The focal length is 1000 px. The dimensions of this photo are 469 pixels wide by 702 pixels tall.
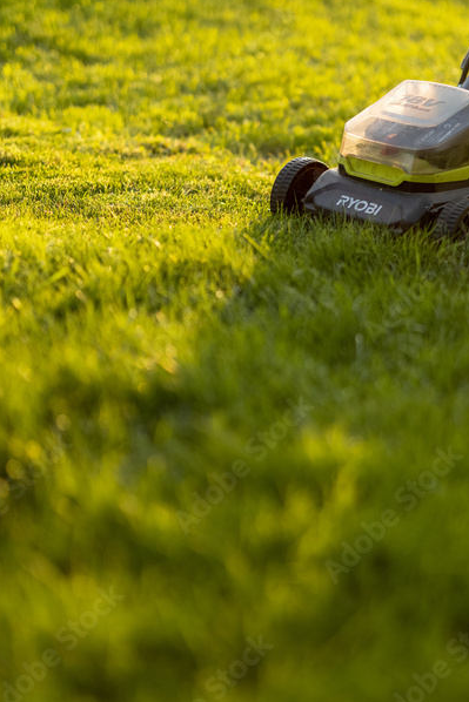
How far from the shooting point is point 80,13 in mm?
11149

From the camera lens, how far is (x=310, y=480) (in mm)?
2347

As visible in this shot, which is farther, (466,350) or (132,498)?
(466,350)

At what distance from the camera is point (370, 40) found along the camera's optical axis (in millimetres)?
11586

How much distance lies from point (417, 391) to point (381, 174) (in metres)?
1.97

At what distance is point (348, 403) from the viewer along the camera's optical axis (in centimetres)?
271

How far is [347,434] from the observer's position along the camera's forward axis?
8.34 feet

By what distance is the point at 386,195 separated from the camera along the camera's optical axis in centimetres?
450

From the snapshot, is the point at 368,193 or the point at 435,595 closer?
the point at 435,595

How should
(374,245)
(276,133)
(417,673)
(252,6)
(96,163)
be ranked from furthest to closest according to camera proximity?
1. (252,6)
2. (276,133)
3. (96,163)
4. (374,245)
5. (417,673)

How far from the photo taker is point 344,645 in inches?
73.9

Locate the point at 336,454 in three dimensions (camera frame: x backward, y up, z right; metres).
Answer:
(-2.36, -0.25, 0.24)

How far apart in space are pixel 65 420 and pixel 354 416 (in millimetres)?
755

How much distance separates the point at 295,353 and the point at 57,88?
668cm

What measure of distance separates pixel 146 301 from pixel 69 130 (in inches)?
169

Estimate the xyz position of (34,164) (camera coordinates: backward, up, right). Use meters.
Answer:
(-6.41, 1.19, -1.28)

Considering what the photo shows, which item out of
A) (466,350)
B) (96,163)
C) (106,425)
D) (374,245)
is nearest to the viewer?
(106,425)

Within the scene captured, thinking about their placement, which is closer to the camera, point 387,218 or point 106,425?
point 106,425

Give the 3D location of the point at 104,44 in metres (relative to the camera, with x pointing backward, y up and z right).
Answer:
(-10.21, 3.15, -1.34)

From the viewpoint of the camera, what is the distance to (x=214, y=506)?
7.38 ft

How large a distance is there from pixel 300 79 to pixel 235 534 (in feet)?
26.6

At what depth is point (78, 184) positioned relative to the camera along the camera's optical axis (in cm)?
585

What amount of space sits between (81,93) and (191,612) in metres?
7.52
